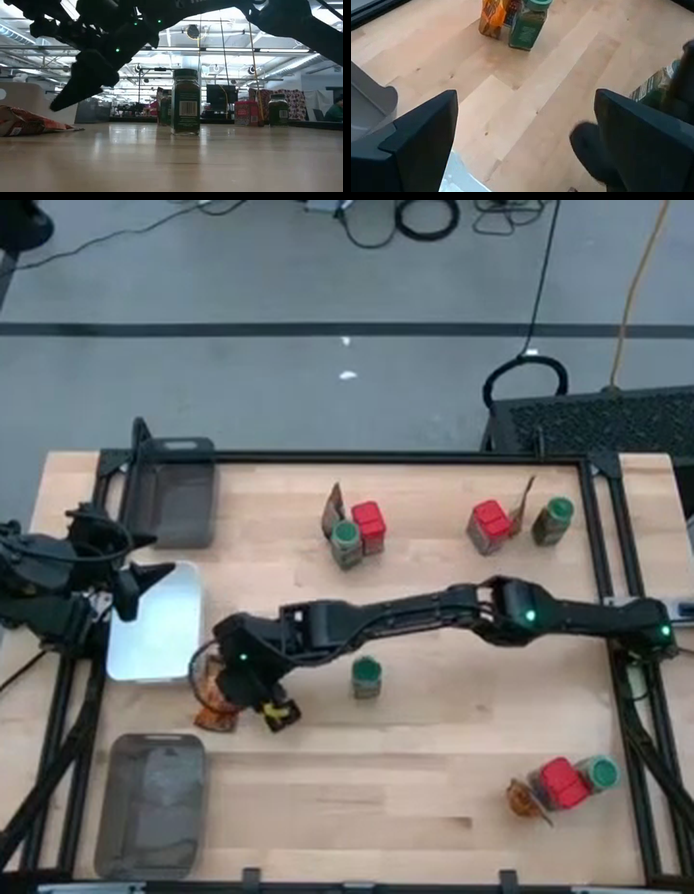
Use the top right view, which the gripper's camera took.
How far is it from the fingertips to the upright sachet at pixel (x=496, y=0)? No need to be exact. Tell me briefly. The fingertips are 308 mm from the upright sachet at pixel (x=496, y=0).
